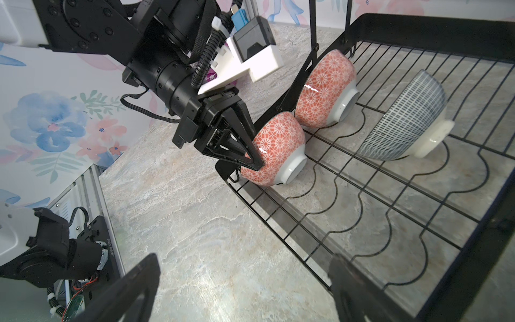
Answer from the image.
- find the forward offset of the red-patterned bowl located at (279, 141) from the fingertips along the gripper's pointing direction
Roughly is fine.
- Something like 16 cm.
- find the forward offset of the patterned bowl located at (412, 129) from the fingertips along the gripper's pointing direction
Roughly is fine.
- Something like 13 cm.
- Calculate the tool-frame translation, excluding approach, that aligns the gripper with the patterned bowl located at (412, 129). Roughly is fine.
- The in-plane displacement from the gripper axis to the patterned bowl located at (412, 129) amounts to 18 cm right and 3 cm up.
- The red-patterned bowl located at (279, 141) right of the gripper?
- yes
